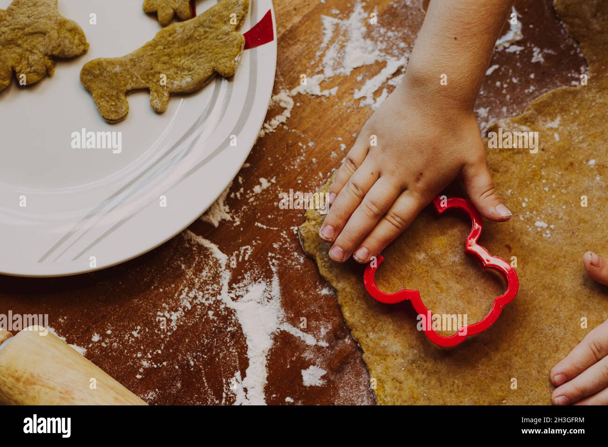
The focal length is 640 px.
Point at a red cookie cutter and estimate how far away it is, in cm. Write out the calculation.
Pixel: (468, 248)
Opposite edges: (385, 303), (488, 253)
Size in pixels = sqrt((488 - 385)^2 + (303 - 253)^2) = 114 px
Actual size: about 7.3 cm
Distance from the camera = focal length * actual size / size in pixels = 640 * 7.3 / 114 = 41.0 cm
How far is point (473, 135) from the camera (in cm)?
41.8
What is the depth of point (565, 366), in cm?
40.6
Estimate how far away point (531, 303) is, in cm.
41.8
